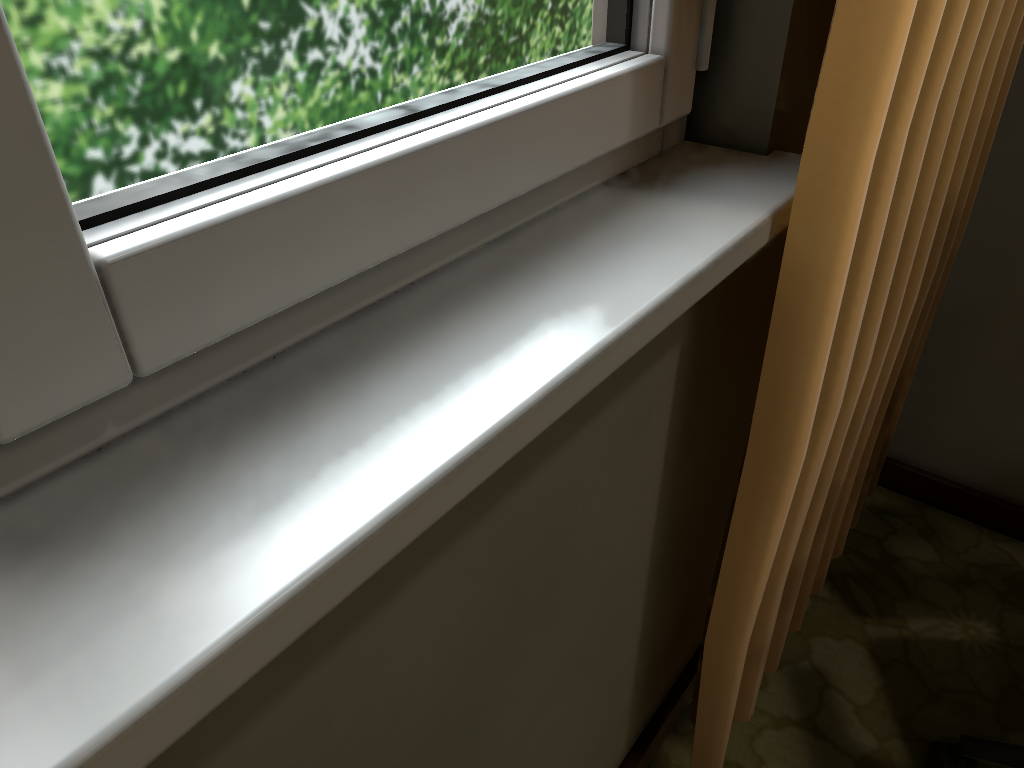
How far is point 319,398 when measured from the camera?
406 millimetres

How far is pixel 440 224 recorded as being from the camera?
18.95 inches

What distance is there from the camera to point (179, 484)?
0.35 metres

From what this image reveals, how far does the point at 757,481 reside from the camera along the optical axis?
74.5cm

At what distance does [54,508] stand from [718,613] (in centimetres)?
70.9

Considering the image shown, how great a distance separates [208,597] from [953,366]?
5.042 feet

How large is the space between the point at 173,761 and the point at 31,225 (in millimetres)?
253

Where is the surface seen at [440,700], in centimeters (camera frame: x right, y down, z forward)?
(-5.3, 23.7, 56.8)

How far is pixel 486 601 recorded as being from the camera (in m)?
0.57

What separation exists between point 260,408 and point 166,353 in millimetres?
58

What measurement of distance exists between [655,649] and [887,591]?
2.141ft

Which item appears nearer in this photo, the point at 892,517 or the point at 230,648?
the point at 230,648

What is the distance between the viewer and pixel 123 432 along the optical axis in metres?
0.38

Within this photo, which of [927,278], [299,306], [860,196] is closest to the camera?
[299,306]

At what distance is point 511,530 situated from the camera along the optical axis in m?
0.57

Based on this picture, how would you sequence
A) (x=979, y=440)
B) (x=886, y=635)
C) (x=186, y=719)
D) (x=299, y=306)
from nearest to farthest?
(x=186, y=719)
(x=299, y=306)
(x=886, y=635)
(x=979, y=440)

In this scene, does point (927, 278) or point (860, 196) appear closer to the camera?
point (860, 196)

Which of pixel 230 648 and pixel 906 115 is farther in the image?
pixel 906 115

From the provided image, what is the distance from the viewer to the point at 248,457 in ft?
1.20

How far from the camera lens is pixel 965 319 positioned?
4.674 feet

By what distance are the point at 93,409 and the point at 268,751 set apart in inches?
8.28

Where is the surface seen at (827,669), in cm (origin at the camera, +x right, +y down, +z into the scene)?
(53.9, 48.8, 130.0)

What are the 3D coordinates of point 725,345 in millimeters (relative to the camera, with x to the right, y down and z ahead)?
(232, -42, 825)
